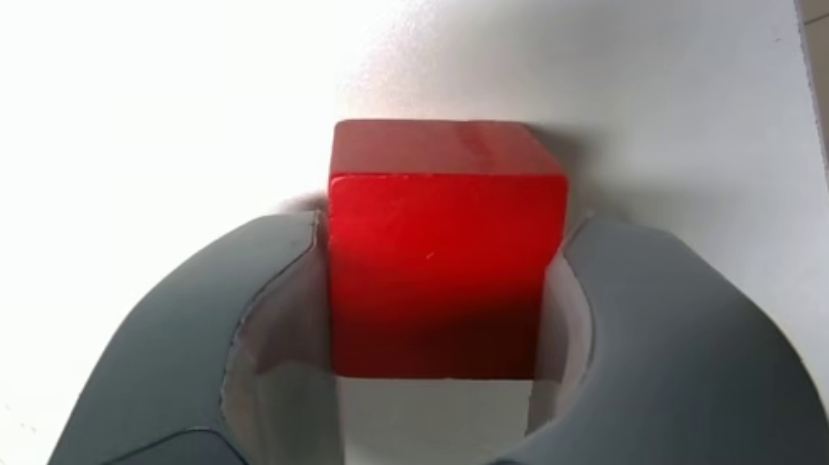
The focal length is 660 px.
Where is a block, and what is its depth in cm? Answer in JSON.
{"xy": [447, 211], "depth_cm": 10.7}
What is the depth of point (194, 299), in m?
0.101
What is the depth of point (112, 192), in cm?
15.6
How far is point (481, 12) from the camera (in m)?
0.135
